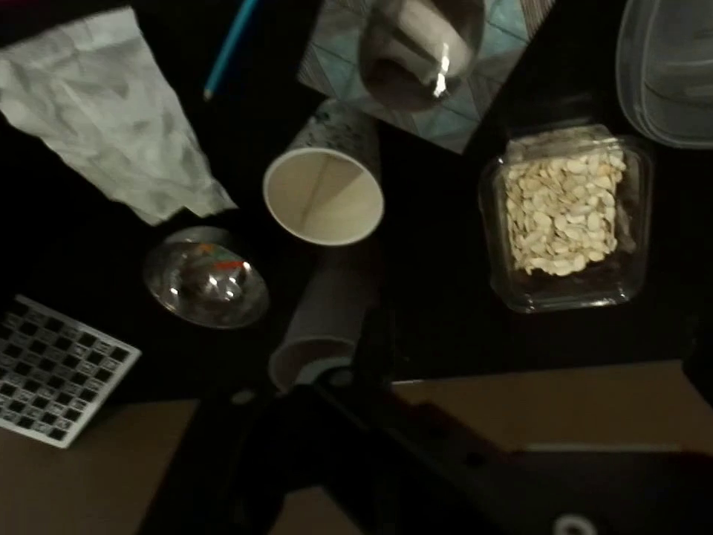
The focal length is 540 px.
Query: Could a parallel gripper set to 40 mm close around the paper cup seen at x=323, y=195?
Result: no
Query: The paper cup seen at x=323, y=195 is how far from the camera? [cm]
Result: 46.9 cm
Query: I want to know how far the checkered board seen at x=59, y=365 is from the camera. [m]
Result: 0.701 m
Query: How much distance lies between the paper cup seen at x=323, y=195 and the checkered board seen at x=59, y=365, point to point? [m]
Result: 0.487 m
